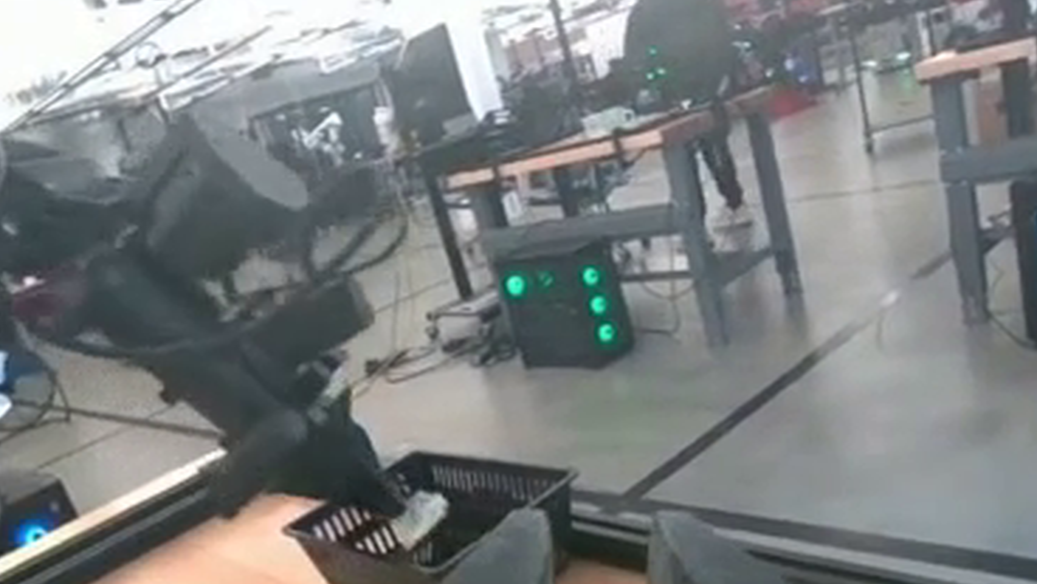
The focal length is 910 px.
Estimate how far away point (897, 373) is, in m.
2.869
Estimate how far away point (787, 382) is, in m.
3.096
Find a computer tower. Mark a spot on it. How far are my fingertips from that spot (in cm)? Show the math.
Where the fingertips would meet: pixel (592, 564), depth ~ 10.9 cm
Computer tower: pixel (556, 277), depth ~ 382.8 cm
Forward = object depth - fingertip depth = 382.8 - 10.9 = 371.9 cm
Right of the fingertips ~ 21.0 cm
Down from the fingertips ~ -56.8 cm
Straight-line distance = sqrt(forward**2 + right**2 + down**2) = sqrt(371.9**2 + 21.0**2 + (-56.8)**2) = 376.8 cm
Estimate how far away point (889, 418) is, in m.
2.602
